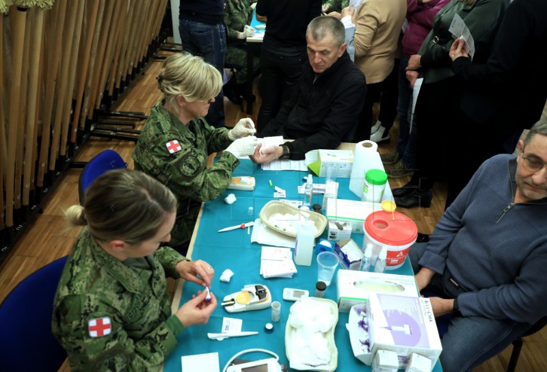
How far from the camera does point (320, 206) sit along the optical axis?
202 cm

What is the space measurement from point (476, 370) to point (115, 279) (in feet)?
6.67

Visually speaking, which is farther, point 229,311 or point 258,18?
point 258,18

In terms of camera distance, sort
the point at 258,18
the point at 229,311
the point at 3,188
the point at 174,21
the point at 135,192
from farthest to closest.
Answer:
1. the point at 174,21
2. the point at 258,18
3. the point at 3,188
4. the point at 229,311
5. the point at 135,192

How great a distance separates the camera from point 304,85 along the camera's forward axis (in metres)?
2.91

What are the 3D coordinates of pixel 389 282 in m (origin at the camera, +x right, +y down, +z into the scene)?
(0.43, 0.36, 1.61)

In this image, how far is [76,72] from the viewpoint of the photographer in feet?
11.6

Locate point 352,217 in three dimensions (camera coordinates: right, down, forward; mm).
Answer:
(352, 139, 1916)

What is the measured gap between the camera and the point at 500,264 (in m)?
1.77

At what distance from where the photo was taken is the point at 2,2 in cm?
206

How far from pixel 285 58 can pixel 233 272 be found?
247 centimetres

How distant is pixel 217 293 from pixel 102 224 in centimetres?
56

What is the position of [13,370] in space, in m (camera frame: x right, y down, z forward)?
(-0.79, 0.56, 1.31)

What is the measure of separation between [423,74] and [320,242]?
2.13 m

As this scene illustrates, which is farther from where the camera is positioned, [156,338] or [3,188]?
[3,188]

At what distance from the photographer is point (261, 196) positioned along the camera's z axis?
214 cm

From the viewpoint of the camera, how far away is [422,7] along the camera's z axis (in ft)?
11.3

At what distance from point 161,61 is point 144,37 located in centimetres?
91

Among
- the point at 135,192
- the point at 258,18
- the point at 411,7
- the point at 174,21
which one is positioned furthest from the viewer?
the point at 174,21

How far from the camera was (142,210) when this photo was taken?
4.08 feet

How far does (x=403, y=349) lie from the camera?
134 centimetres

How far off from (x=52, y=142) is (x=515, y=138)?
3364 millimetres

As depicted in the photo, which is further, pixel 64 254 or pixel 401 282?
pixel 64 254
